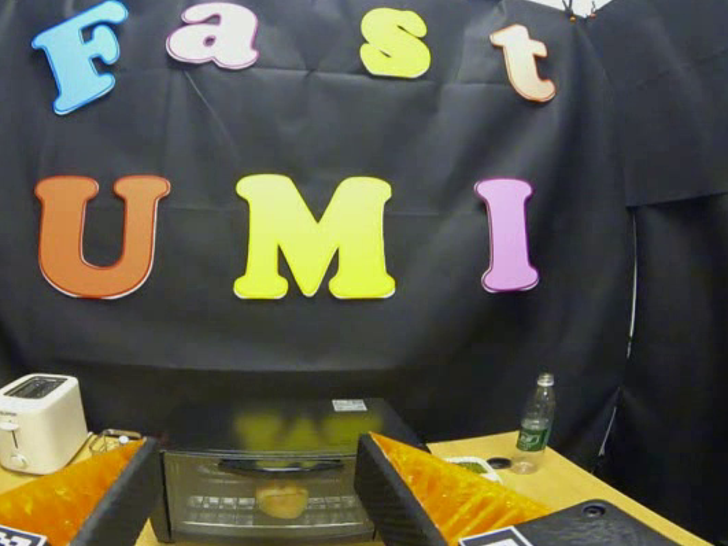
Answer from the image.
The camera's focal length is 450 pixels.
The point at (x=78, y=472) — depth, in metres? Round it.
The point at (x=78, y=472) sits 0.10 metres from the camera.
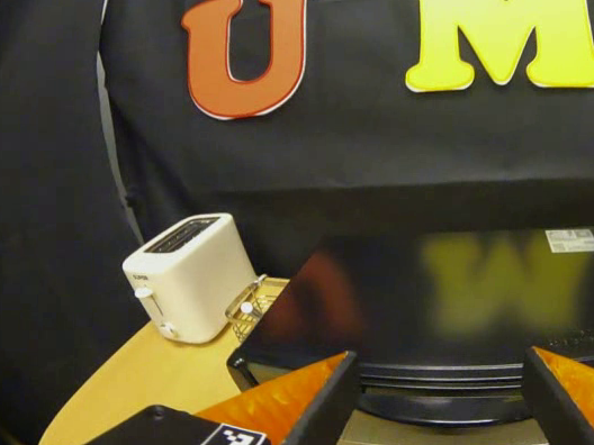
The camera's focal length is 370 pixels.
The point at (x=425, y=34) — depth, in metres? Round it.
The point at (x=425, y=34) sits 0.46 metres from the camera.
